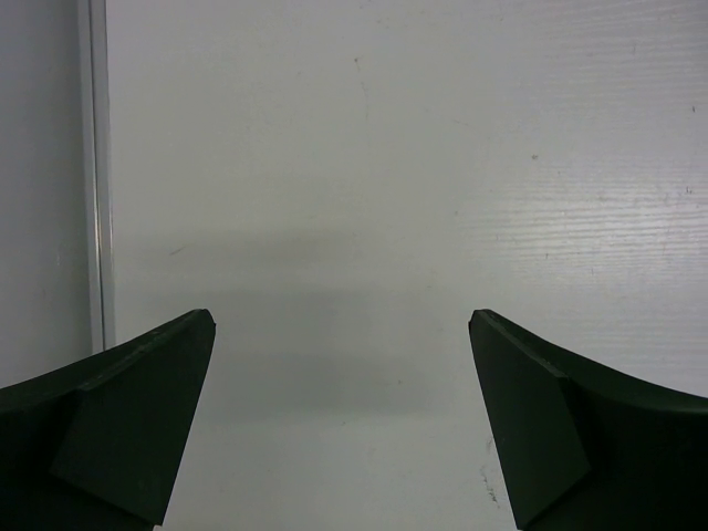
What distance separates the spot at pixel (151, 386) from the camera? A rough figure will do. About 11cm
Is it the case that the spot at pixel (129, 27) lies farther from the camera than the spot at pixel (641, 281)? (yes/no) Yes
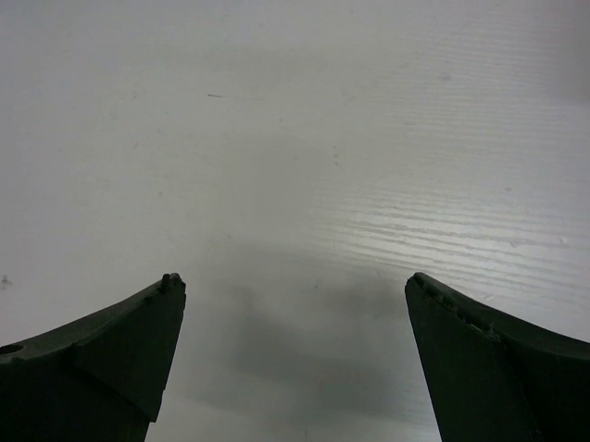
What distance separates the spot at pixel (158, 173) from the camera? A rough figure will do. About 25cm
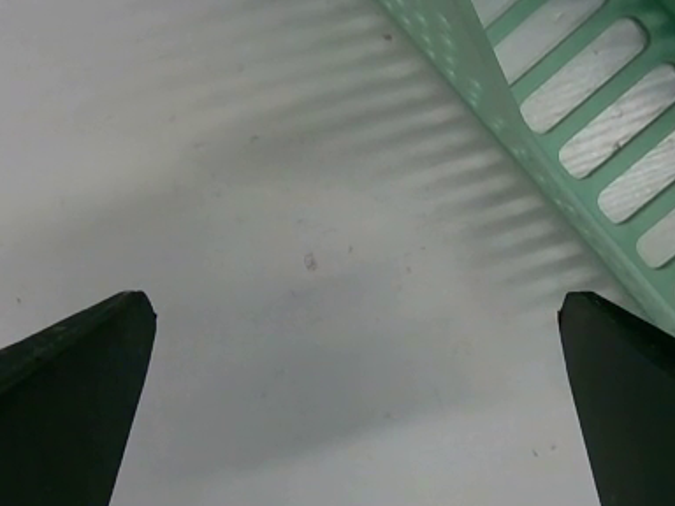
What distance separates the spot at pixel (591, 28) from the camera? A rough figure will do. About 26cm
